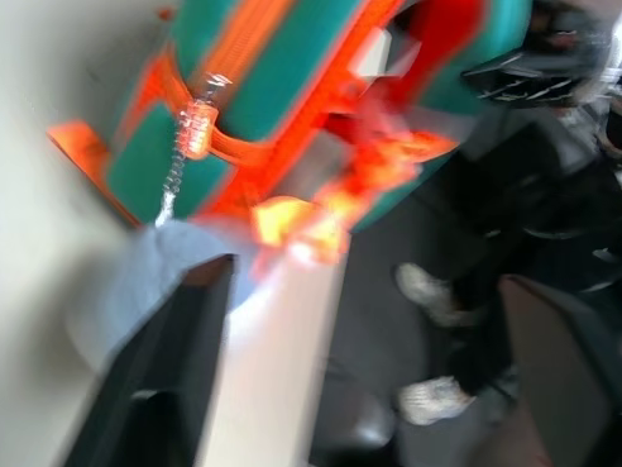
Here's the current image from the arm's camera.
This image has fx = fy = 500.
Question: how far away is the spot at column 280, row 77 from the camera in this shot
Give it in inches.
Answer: 9.2

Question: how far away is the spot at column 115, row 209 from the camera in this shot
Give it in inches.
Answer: 12.5

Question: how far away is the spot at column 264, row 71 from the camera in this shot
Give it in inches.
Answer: 9.2

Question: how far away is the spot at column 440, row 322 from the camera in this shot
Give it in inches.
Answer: 64.6

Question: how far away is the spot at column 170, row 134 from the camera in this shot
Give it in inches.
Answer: 10.1

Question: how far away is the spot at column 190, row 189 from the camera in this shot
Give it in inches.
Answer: 10.8

